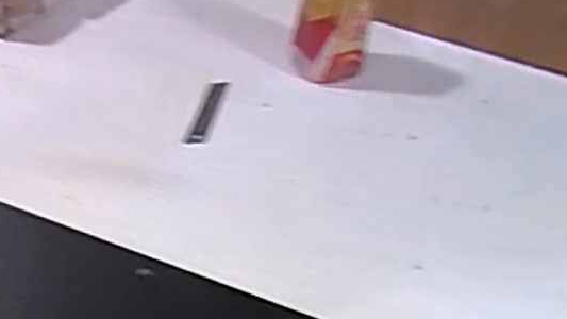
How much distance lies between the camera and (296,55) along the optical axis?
0.754 metres

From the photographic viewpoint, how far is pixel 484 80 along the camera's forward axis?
0.779 metres

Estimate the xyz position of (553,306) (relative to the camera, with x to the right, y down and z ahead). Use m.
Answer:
(0.194, 0.106, 0.595)

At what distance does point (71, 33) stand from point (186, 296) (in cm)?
35.2

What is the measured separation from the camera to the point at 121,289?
52.6cm

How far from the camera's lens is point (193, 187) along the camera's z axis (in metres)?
0.621

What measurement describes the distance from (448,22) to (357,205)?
319 millimetres

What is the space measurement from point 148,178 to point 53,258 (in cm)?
11.5

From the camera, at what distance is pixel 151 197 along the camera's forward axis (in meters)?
0.605

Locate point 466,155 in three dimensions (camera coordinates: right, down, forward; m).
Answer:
(0.161, -0.004, 0.711)

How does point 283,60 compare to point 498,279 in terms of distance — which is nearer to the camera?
point 498,279

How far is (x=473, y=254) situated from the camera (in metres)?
0.627

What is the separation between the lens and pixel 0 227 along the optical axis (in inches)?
21.80

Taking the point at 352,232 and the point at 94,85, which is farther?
the point at 94,85

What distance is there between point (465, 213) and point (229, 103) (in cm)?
22.8

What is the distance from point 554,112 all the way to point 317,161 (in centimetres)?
25.1

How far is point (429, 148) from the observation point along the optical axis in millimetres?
714

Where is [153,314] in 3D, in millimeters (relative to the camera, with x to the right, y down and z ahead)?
(-86, 102, 515)

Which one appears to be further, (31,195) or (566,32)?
(566,32)

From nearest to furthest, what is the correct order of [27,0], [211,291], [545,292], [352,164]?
[211,291] < [545,292] < [352,164] < [27,0]

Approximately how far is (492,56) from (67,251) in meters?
0.490

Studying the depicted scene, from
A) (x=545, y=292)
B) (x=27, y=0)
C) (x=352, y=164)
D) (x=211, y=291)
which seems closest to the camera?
(x=211, y=291)

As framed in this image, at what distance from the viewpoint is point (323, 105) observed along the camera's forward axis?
74.5 centimetres
